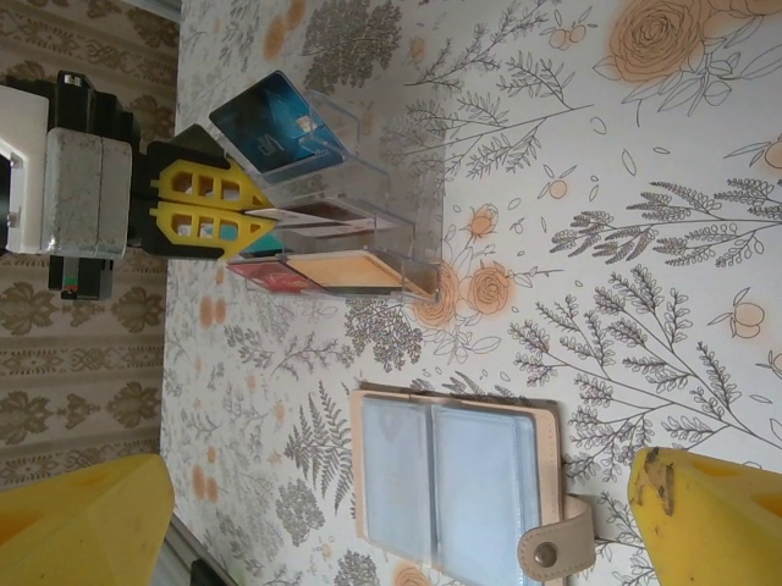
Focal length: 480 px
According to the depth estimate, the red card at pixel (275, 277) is fifteen inches from the camera.
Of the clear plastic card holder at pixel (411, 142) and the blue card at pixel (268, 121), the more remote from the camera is the clear plastic card holder.
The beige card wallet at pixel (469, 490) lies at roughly ten inches from the camera.
